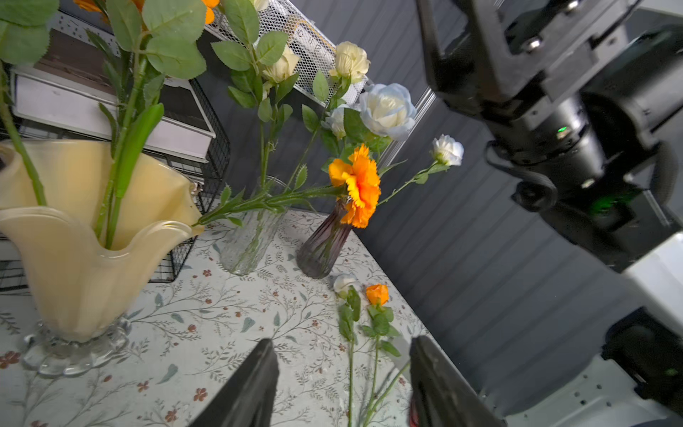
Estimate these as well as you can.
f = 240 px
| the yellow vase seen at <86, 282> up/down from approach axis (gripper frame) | 54 mm down |
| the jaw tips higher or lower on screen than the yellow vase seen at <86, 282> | lower |
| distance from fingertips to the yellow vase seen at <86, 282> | 246 mm |
